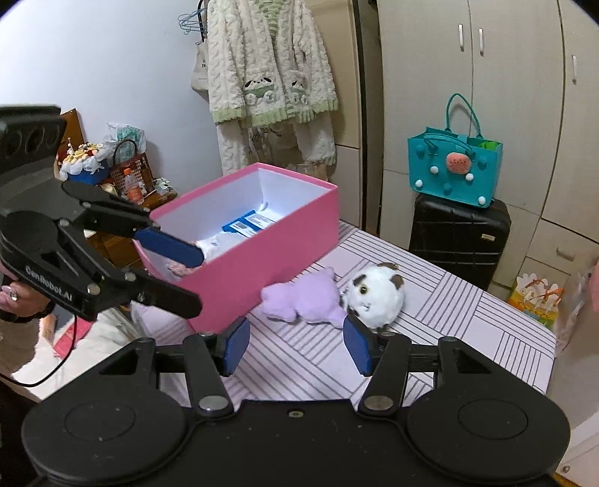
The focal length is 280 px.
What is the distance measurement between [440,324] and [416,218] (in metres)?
0.64

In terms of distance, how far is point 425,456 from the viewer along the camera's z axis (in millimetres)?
37

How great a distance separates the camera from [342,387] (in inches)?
11.12

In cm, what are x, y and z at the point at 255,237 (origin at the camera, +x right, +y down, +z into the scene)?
(-4.7, -2.8, 33.2)

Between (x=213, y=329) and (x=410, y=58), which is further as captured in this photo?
(x=410, y=58)

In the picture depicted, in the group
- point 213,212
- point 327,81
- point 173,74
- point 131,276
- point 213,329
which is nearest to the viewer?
point 131,276

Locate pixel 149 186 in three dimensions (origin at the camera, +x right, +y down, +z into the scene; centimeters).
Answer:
(-67.4, -34.6, 114.4)

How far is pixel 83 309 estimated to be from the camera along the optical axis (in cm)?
10.8

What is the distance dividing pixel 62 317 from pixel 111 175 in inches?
28.06

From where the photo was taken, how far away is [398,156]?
102.0 centimetres

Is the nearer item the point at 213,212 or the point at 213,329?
the point at 213,329

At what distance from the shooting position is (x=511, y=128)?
658 millimetres

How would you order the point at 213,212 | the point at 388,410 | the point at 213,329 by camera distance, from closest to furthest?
the point at 388,410, the point at 213,329, the point at 213,212

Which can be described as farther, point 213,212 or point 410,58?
point 410,58

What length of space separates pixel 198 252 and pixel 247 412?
0.18 meters

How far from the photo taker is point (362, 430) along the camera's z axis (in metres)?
0.05

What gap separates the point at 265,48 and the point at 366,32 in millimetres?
448

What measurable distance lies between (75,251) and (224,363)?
0.363 feet

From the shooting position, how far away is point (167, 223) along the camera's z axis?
0.44 meters

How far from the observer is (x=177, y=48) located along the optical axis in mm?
1086

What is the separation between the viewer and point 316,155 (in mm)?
1292

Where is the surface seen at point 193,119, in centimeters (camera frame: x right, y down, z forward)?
(-58.1, -81.0, 138.4)

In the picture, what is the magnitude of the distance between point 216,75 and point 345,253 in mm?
822
